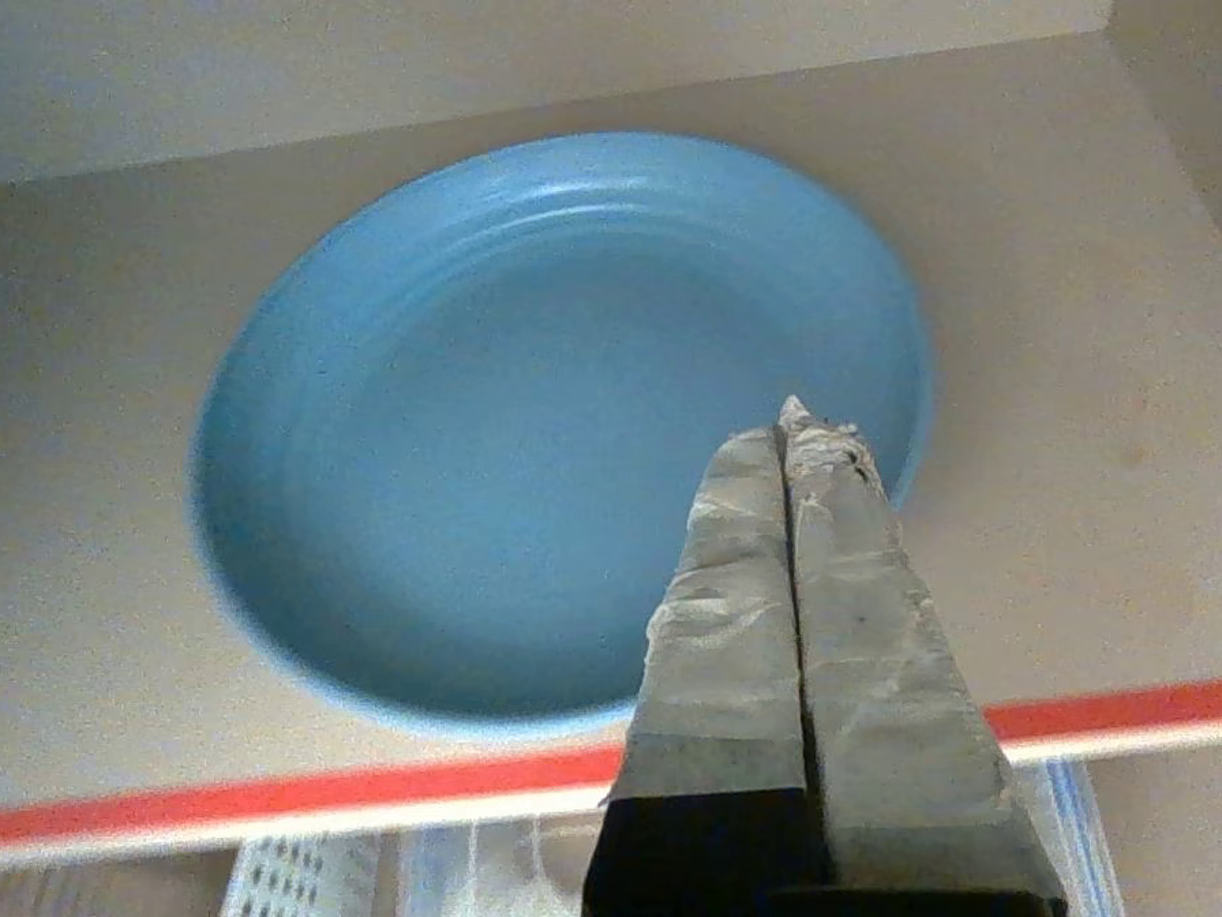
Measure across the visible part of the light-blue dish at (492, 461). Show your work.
True span ≈ 20.2 cm
Edge pixels: (262, 645), (829, 195)
Apparent span = √((829 − 262)² + (645 − 195)²) = 724 px
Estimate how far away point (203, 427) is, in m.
0.243
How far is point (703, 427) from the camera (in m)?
0.256
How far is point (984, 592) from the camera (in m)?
0.218
